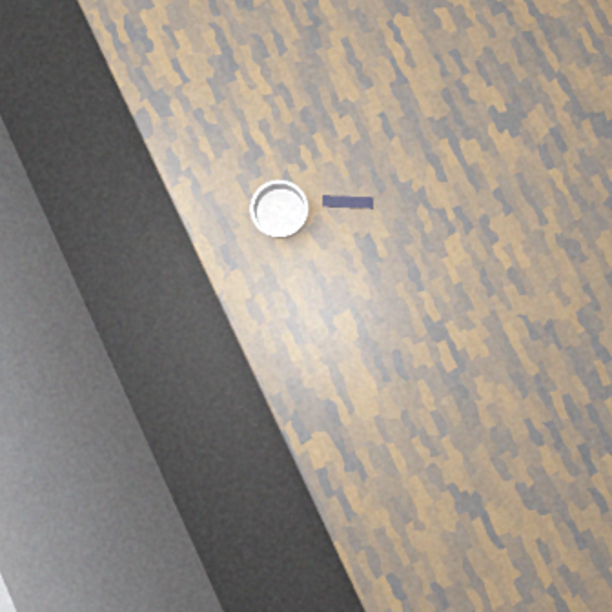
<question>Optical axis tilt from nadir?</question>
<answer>5°.</answer>
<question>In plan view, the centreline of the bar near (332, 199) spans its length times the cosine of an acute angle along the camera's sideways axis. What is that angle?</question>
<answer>3°.</answer>
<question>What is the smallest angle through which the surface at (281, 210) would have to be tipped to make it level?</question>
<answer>0°.</answer>
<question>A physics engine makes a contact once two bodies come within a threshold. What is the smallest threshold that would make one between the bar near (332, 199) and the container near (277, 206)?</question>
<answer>2.0 cm.</answer>
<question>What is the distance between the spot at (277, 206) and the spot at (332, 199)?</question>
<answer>7.0 cm.</answer>
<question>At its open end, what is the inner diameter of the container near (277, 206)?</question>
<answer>6.4 cm.</answer>
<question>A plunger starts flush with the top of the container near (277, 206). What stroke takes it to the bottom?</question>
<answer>2.8 cm.</answer>
